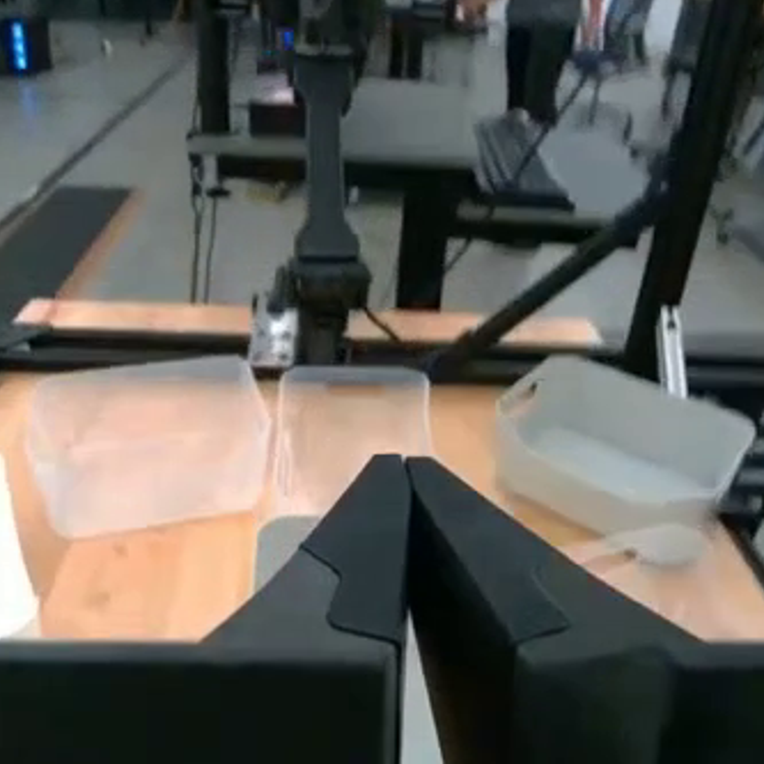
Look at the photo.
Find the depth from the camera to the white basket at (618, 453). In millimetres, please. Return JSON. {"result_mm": 728}
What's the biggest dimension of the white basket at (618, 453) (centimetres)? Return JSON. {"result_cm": 21.9}
